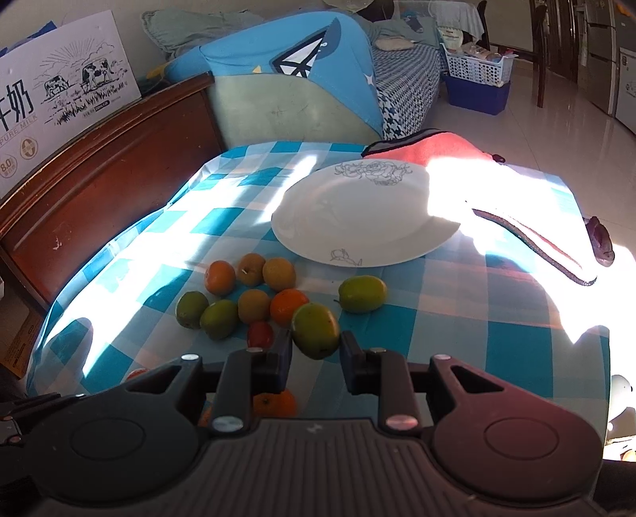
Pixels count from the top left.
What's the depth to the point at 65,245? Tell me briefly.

29.9 centimetres.

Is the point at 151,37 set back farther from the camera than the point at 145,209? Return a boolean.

True

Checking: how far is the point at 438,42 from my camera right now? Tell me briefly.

It's about 128.4 centimetres away.

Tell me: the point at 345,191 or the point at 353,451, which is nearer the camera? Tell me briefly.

Looks like the point at 353,451.

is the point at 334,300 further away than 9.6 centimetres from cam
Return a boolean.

True

